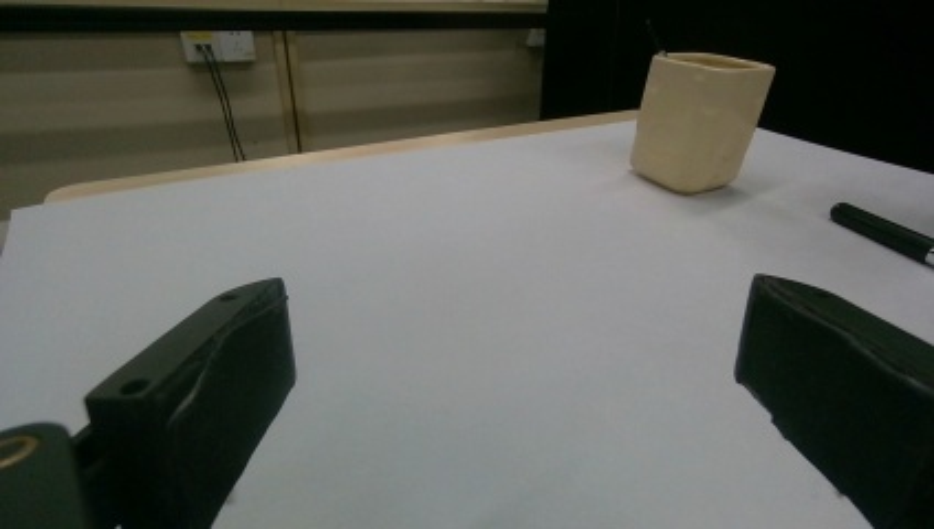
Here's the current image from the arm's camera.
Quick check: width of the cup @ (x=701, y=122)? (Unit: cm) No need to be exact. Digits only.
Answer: 10
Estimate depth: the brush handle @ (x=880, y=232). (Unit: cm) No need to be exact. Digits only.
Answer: 37
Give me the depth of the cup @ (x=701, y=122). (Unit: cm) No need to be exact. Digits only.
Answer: 39
